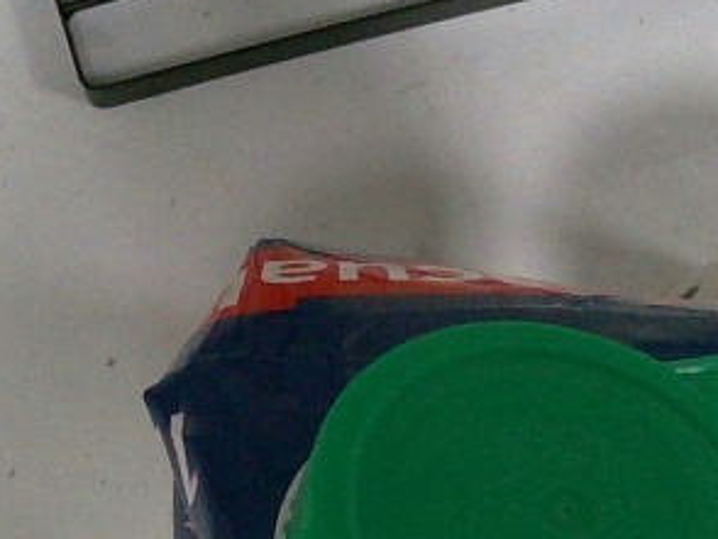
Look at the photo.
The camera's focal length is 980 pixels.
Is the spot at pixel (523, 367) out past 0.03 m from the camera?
Yes
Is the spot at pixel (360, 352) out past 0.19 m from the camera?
No
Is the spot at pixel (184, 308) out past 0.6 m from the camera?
No
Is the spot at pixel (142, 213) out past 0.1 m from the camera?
Yes
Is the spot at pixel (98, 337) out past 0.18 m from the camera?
Yes
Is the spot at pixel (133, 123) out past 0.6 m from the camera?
No
